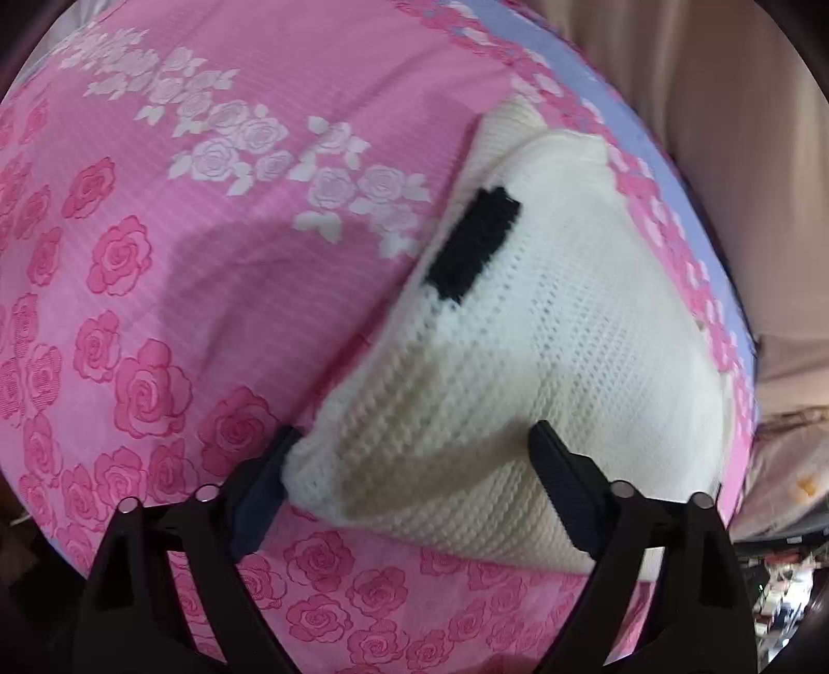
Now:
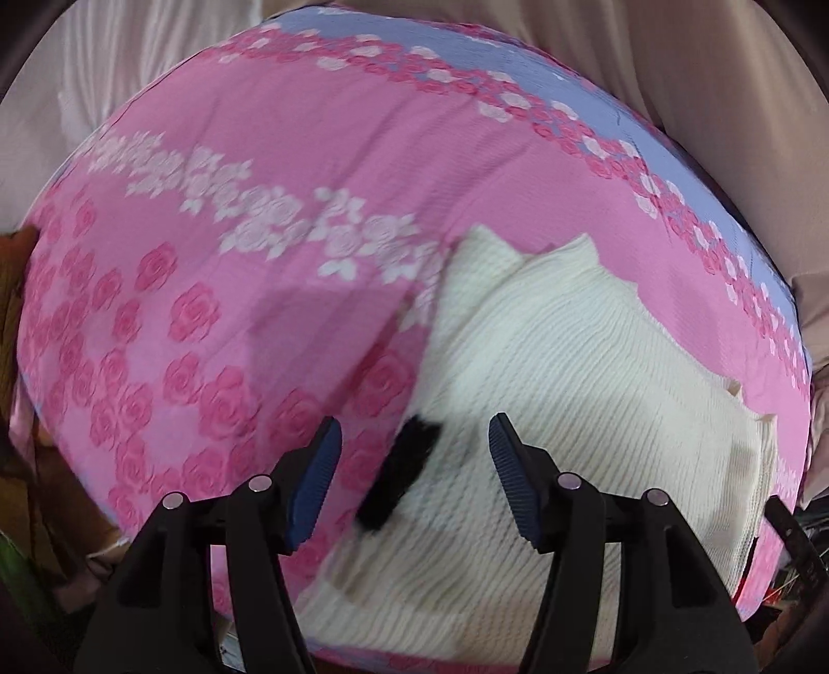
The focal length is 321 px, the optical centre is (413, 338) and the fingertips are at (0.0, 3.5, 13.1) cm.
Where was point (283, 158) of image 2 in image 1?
[277, 74]
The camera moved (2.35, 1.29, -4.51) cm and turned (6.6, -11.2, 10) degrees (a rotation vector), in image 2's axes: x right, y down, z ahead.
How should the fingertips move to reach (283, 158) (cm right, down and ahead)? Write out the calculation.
Same point in image 1: (277, 74)
Lens distortion: too large to triangulate
Depth ≈ 20.7 cm
Right of the camera ≈ -10.2 cm
Down from the camera ≈ -14.1 cm
Offset = (right, down, depth) − fingertips = (-10.2, -14.1, 20.7) − (0.0, 3.5, 13.1) = (-10.2, -17.6, 7.6) cm
Is that point where the fingertips would close? no
